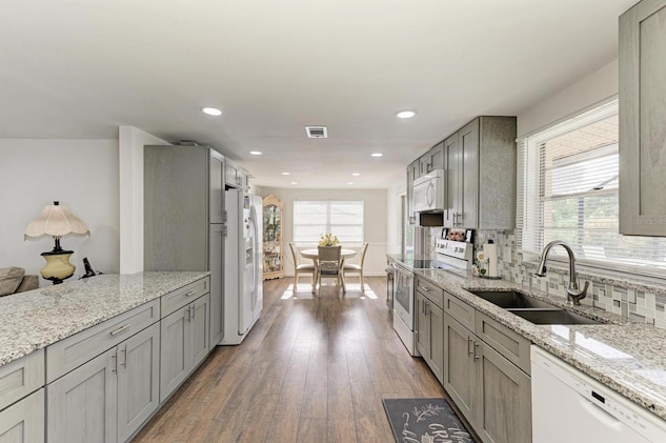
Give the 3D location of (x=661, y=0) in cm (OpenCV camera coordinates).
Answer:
(122, -82, 112)

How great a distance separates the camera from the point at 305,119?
2526 millimetres

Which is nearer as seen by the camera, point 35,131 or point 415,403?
point 415,403

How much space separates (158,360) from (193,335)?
1.72ft

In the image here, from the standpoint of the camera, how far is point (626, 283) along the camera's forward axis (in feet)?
5.01

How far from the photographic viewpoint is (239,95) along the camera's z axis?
207 centimetres

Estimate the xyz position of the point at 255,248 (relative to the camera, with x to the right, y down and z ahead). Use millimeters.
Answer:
(-983, 344, 3840)

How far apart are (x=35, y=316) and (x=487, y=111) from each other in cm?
315

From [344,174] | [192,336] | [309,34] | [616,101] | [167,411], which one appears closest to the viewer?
[309,34]

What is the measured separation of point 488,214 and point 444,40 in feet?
5.01

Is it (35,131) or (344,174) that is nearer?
(35,131)

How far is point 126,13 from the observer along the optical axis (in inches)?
49.3

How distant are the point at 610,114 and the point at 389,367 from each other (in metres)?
2.50

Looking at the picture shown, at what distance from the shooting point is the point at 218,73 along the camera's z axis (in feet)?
5.77

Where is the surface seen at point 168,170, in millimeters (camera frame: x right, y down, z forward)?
(-1587, -490, 2939)

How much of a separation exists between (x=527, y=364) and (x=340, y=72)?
175 cm

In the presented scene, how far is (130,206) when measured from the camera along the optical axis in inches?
110

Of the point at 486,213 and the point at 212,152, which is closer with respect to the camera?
the point at 486,213

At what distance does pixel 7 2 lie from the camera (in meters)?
1.19

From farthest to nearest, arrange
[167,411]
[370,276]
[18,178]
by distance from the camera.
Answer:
[370,276] > [18,178] > [167,411]

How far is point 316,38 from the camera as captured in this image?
1.42 metres

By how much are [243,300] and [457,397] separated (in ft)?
7.54

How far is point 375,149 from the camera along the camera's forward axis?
3.59 metres
